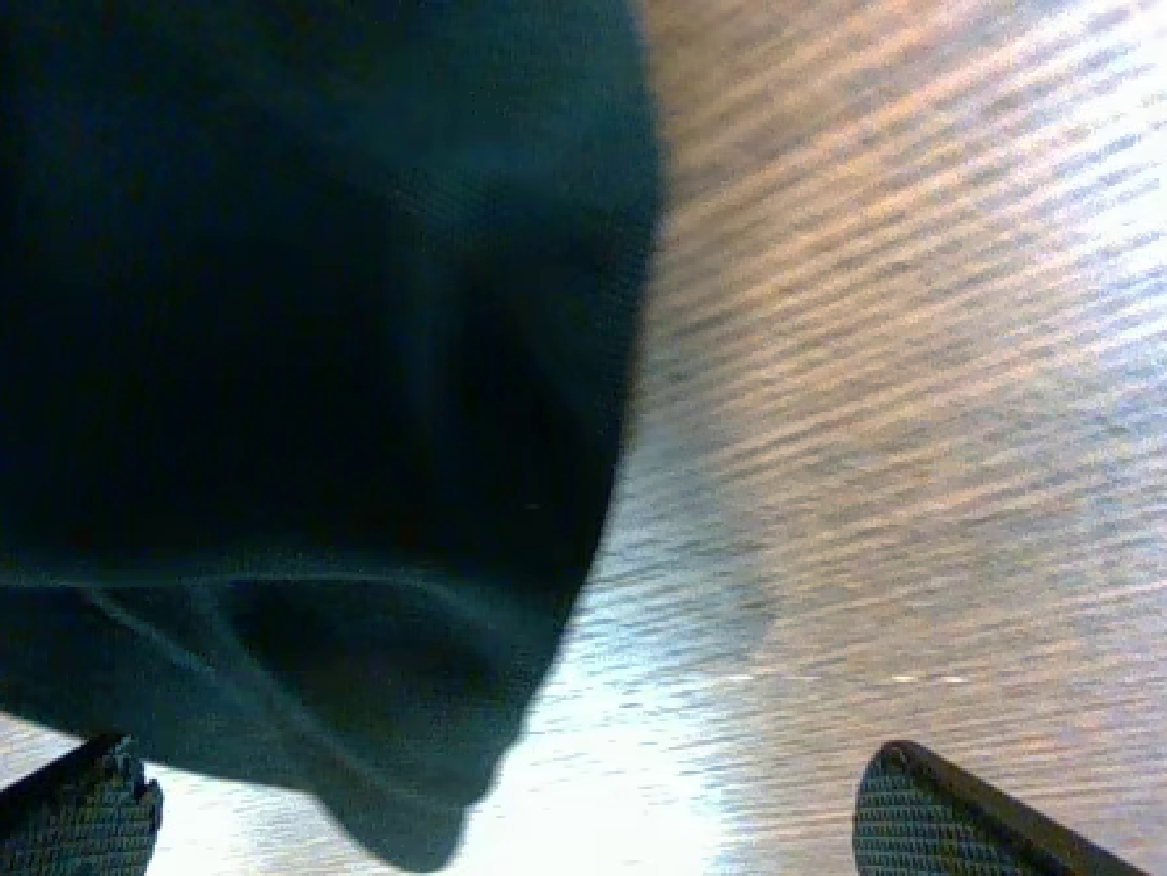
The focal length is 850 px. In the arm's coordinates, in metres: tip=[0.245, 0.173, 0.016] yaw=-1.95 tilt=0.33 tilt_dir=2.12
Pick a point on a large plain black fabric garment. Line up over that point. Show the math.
Large plain black fabric garment: at (245, 329)
Going straight down, the gripper lands at: (545, 601)
Offset right in the picture ≈ -0.027 m
Offset up in the picture ≈ 0.049 m
Picture right, in the arm's axes = (cos(yaw), sin(yaw)) = (cos(-1.95), sin(-1.95)) = (-0.370, -0.929)
Picture up, in the arm's axes = (-sin(yaw), cos(yaw)) = (0.929, -0.370)
Move = offset right × picture right + offset up × picture up = -0.027 × (-0.370, -0.929) + 0.049 × (0.929, -0.370) = (0.056, 0.007) m
Goal = tip + move = (0.245, 0.173) + (0.056, 0.007) = (0.301, 0.180) m
Distance to move = √(0.056² + 0.007²) = 0.056 m
Already lined up (within 0.02 m)? 0.056 ≥ 0.02, so no
